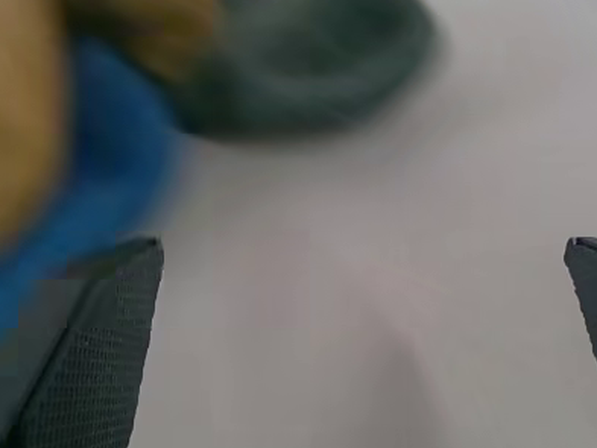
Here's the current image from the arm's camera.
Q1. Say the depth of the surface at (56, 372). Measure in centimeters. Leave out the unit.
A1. 6.4

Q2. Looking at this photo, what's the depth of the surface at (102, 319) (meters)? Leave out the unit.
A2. 0.076

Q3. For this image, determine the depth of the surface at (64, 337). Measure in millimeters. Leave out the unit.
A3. 67

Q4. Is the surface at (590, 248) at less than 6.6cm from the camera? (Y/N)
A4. N

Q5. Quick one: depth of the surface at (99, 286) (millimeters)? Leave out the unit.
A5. 76

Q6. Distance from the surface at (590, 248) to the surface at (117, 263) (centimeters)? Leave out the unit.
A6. 7.4

